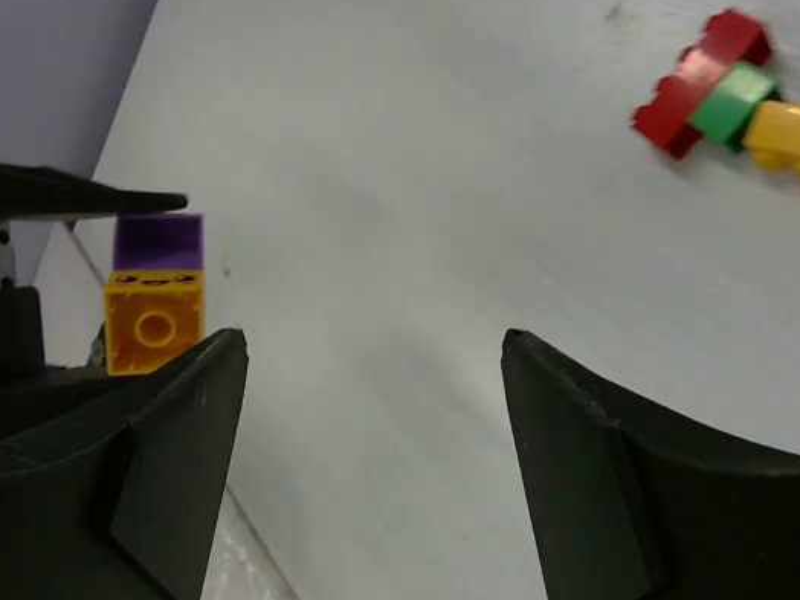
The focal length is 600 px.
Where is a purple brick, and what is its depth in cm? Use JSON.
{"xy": [151, 240], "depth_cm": 22.0}
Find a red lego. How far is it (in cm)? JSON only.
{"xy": [735, 37], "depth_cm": 25.5}
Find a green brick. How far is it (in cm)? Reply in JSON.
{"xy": [724, 113], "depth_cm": 25.5}
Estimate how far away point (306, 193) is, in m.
0.463
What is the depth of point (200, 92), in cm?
56.9
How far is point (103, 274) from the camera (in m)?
0.667
